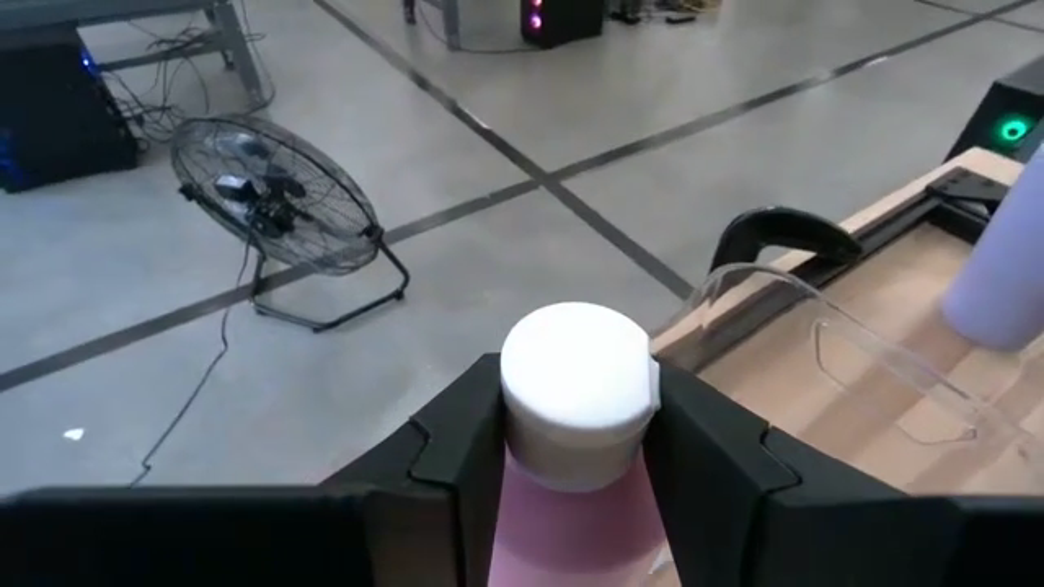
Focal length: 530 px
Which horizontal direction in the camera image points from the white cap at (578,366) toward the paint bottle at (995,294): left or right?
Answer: right
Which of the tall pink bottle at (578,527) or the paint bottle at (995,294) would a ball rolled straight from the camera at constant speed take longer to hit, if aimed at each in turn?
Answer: the paint bottle
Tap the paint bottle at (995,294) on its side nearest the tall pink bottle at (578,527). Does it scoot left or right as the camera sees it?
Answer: right
